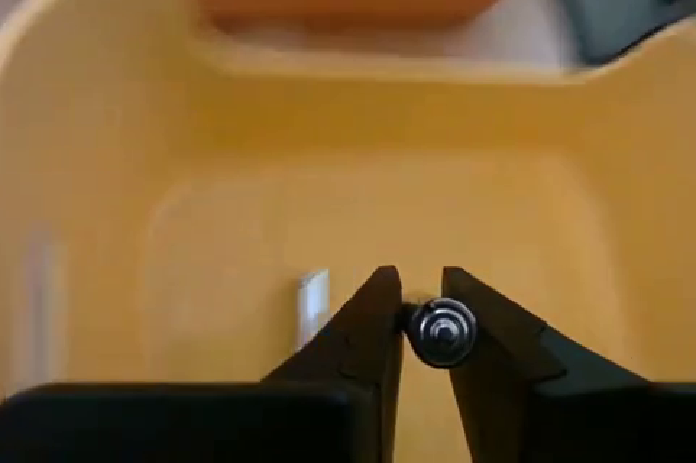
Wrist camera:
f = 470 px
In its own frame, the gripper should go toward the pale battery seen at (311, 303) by 3.3 cm left and 2.9 cm down.
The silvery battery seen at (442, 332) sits 3.1 cm from the gripper's fingertips.
